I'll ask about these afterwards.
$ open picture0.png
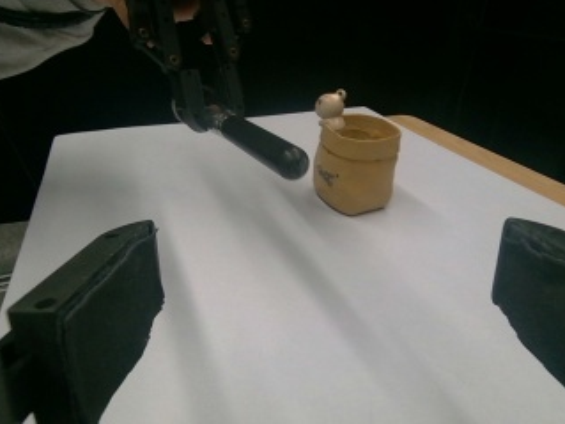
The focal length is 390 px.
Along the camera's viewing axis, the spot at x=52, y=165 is 449 mm out.
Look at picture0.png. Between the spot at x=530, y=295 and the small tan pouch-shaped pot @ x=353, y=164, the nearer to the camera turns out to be the spot at x=530, y=295.
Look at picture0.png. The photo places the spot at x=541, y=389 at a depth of 210 mm.
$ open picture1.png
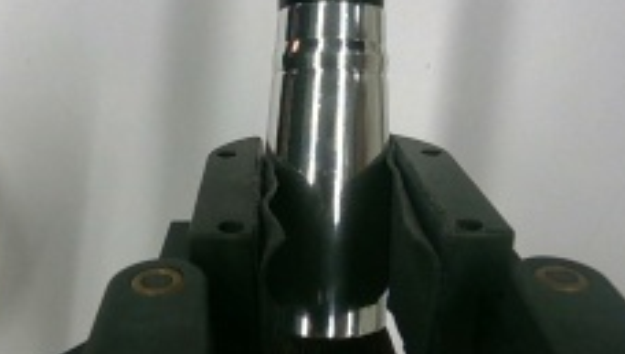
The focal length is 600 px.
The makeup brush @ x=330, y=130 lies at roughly 85 mm from the camera.
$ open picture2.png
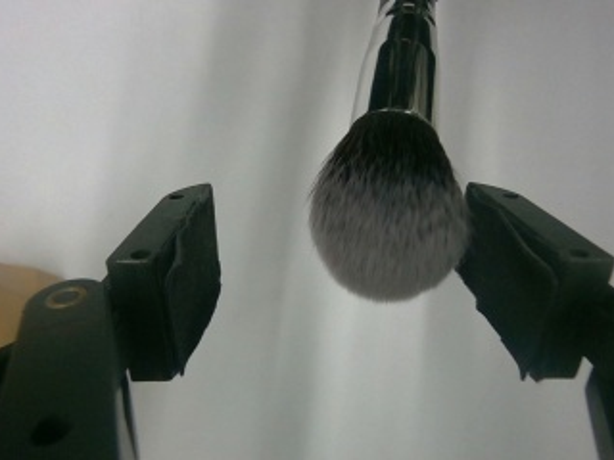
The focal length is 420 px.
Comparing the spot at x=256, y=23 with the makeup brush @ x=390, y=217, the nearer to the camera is the makeup brush @ x=390, y=217.
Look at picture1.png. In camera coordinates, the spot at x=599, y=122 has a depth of 208 mm.
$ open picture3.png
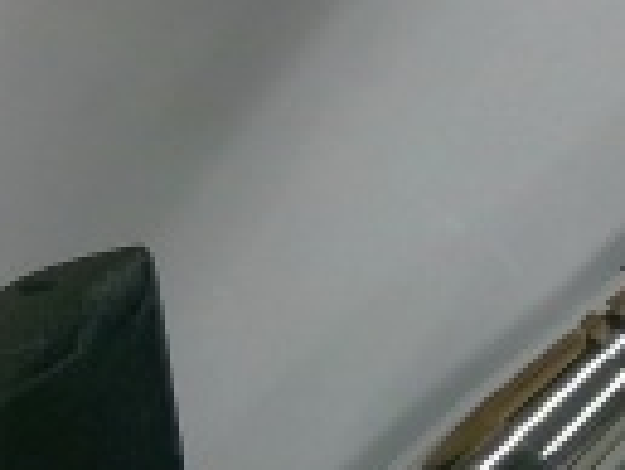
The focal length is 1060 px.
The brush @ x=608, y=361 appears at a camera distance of 126 mm.
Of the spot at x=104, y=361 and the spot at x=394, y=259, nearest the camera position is the spot at x=104, y=361.
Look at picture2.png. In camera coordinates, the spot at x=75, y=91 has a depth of 218 mm.
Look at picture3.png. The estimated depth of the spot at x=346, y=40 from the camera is 149 mm.
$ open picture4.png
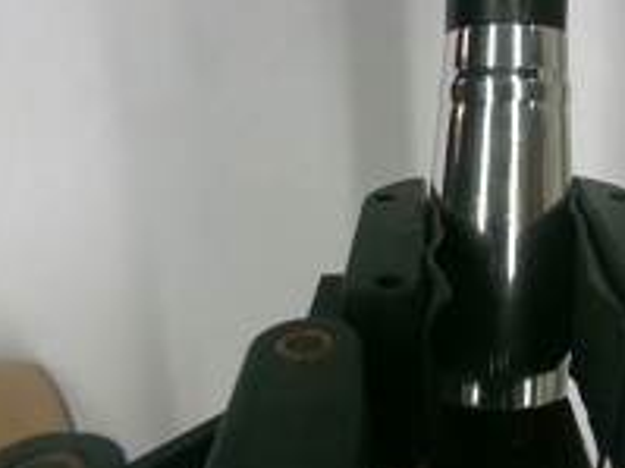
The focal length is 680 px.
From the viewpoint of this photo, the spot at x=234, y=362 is 217 mm away.
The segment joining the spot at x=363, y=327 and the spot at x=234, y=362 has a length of 143 mm.
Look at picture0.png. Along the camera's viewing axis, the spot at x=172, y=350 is 232 mm out.
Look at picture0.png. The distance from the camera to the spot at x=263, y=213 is 371 mm.
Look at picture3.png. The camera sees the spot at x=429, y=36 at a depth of 148 mm.
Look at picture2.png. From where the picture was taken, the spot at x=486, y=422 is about 190 mm away.
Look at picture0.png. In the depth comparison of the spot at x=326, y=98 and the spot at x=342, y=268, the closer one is the spot at x=342, y=268.
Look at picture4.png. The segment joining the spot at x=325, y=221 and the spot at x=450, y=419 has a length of 117 mm.
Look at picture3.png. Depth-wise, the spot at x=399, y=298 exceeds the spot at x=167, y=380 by 45 mm.
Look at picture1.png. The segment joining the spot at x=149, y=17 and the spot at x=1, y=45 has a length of 54 mm.
